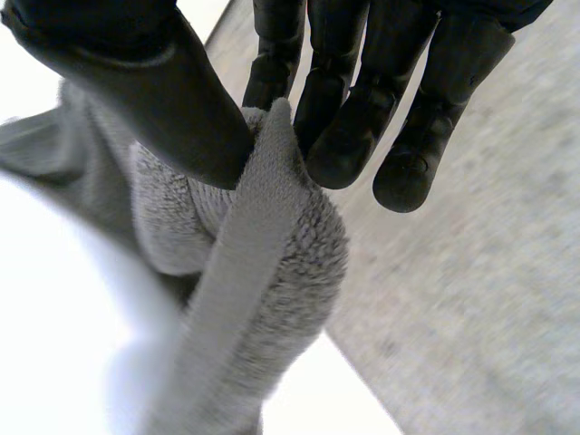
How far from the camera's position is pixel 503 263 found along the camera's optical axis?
47.2 cm

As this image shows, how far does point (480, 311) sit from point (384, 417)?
21.2cm

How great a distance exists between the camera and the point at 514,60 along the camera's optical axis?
49.1 centimetres

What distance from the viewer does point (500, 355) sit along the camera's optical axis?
0.46 metres

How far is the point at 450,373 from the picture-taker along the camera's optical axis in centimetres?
49.4

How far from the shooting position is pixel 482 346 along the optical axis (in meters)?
0.48

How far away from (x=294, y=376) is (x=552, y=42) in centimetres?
56.6

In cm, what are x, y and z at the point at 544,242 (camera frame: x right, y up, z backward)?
(32.7, -3.5, -44.9)

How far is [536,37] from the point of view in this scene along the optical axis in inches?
18.82

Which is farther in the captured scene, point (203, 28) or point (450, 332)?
point (203, 28)

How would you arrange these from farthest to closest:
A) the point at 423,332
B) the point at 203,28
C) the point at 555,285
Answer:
the point at 203,28 > the point at 423,332 > the point at 555,285

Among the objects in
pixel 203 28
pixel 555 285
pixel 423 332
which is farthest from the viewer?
pixel 203 28

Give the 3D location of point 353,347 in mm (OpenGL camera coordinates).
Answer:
(109, -217, -581)

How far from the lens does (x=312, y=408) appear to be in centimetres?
46.9

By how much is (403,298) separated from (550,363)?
0.624ft

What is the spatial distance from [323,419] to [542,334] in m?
0.30

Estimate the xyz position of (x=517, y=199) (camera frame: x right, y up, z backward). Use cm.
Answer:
(30.6, 2.0, -47.2)

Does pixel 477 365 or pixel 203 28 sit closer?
pixel 477 365

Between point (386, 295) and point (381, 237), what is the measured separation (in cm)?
9.2

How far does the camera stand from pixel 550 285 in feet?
1.45

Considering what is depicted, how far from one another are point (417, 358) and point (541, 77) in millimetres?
424

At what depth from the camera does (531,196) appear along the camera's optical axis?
462 mm

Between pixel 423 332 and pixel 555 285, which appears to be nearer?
pixel 555 285
